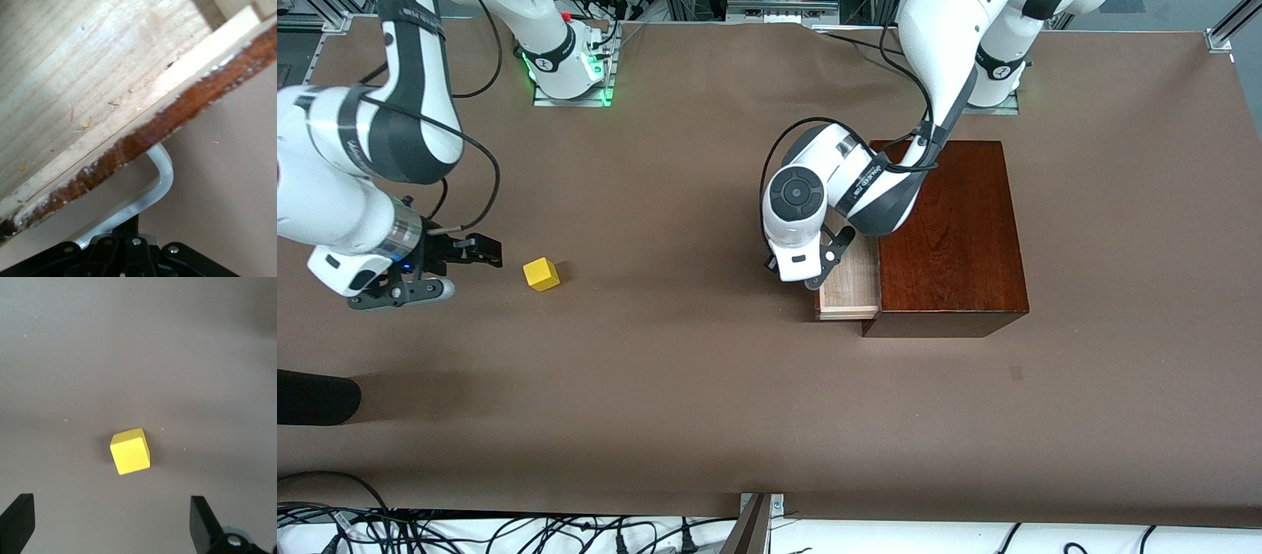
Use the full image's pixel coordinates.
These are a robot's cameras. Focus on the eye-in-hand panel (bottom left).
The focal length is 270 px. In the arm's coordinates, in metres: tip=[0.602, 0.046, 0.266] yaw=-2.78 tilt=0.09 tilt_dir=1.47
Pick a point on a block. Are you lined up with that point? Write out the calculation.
Block: pixel (131, 451)
Where the gripper would land: (130, 410)
Gap right in the picture: about 0.002 m
Gap up in the picture: about -0.051 m
Picture right, in the arm's axes = (cos(yaw), sin(yaw)) = (cos(-2.78), sin(-2.78)) = (-0.935, -0.354)
Picture up, in the arm's axes = (-sin(yaw), cos(yaw)) = (0.354, -0.935)
Move = gap right * picture right + gap up * picture up = 0.002 * (-0.935, -0.354) + (-0.051) * (0.354, -0.935) = (-0.020, 0.047) m
Goal = tip + move = (0.602, 0.046) + (-0.020, 0.047) = (0.582, 0.093) m
Distance to move = sqrt((-0.020)^2 + 0.047^2) = 0.051 m
Lined up (within 0.02 m)? 0.051 >= 0.02, so no
